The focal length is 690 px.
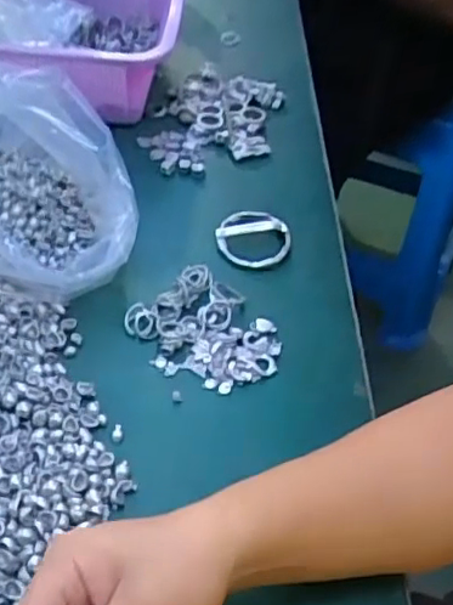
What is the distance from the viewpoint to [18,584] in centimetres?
34.3

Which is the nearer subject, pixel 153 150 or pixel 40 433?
pixel 40 433

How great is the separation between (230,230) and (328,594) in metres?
0.302

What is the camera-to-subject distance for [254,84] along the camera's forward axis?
705 millimetres

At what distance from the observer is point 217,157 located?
25.42 inches

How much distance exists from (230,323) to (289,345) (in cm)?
4.5

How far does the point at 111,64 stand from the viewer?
60.7cm

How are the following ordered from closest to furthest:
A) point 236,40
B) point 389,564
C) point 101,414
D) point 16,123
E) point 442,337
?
point 389,564, point 101,414, point 16,123, point 236,40, point 442,337

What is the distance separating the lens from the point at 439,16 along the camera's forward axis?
902mm

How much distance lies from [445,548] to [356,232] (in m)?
1.348

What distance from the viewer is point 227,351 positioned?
481mm

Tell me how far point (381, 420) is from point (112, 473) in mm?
162

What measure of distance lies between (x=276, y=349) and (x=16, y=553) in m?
0.225

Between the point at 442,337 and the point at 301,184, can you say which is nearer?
the point at 301,184

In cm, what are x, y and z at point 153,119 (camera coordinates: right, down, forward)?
(-6.9, -16.6, 67.6)

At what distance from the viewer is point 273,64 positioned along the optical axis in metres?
0.729

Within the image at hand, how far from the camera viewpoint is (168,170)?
62.8 centimetres

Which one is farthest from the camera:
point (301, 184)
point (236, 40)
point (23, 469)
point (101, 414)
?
point (236, 40)

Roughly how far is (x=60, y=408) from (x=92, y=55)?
0.310m

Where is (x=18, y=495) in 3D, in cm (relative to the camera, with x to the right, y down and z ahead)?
(-12.0, 11.0, 37.8)

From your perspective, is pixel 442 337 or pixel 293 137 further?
pixel 442 337

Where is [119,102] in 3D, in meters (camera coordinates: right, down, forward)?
(-0.096, -0.174, 0.645)

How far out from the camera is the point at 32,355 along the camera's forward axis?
460 millimetres
